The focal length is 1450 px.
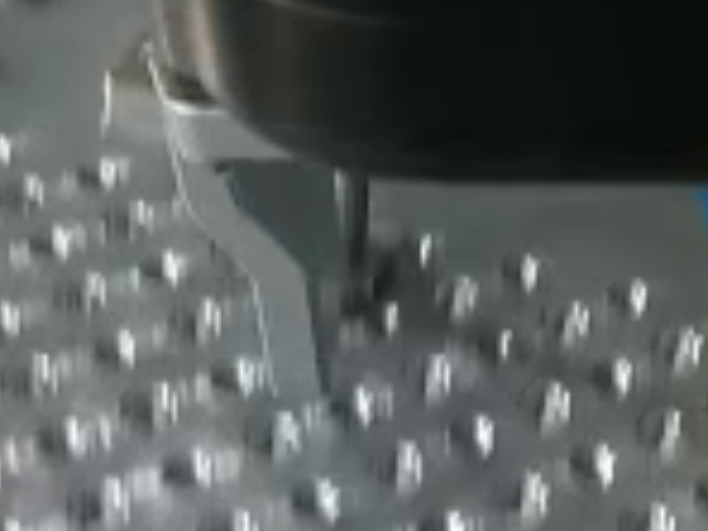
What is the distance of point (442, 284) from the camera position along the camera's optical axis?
0.261m

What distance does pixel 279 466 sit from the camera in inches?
9.04

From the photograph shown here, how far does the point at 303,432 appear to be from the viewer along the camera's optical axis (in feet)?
0.769

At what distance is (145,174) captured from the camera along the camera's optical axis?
279mm

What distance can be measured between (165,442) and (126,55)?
9.9 centimetres

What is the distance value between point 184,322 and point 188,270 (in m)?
0.014

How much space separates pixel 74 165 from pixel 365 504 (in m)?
0.095

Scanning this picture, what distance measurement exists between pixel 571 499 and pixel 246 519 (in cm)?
5.1

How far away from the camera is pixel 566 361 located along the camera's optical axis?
0.248m

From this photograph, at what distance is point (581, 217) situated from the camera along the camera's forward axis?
275mm

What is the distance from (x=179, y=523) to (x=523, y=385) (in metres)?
0.062

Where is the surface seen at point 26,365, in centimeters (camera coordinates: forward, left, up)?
(24.2, 5.3, -1.6)

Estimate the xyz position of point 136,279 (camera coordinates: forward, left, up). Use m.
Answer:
(0.257, 0.038, -0.003)

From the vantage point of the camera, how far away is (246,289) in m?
0.257

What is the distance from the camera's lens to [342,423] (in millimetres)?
236

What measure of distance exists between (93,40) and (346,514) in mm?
132

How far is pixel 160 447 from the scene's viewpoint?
231 millimetres

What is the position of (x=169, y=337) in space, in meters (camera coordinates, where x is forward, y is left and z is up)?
(0.248, 0.031, -0.012)
